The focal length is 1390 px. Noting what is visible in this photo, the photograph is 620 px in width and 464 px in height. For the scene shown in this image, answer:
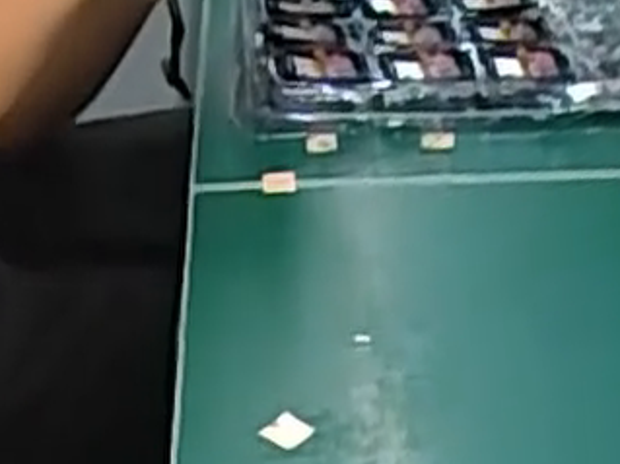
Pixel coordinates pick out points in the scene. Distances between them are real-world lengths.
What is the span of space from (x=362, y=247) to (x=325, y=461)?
14.8cm

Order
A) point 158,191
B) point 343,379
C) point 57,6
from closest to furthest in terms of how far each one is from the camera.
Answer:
1. point 343,379
2. point 57,6
3. point 158,191

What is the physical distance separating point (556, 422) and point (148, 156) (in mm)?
512

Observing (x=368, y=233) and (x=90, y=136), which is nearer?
(x=368, y=233)

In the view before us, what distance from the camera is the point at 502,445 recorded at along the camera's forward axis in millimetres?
498

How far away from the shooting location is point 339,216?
65.7cm

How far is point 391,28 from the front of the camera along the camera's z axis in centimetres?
79.1

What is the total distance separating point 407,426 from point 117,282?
1.291 ft

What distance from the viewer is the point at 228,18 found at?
88.8 cm

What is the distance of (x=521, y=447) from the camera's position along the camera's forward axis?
496 mm

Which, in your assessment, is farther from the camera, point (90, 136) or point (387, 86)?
point (90, 136)

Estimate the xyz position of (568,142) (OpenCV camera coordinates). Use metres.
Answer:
(0.135, -0.047, 0.722)

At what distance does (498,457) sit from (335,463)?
0.191 ft

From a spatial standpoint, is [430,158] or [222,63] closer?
[430,158]

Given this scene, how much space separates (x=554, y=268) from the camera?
0.583 metres

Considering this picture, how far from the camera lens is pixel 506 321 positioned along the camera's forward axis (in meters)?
0.557

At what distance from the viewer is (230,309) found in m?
0.586

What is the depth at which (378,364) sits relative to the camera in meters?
0.553

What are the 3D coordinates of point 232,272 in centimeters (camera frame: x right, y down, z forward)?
(-3.4, 1.8, 61.6)

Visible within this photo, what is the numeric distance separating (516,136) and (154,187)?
1.005 ft

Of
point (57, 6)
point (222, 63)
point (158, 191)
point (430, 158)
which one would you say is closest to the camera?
point (57, 6)

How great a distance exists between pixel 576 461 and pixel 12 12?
1.058 feet

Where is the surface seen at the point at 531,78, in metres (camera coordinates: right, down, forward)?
(0.117, -0.082, 0.733)
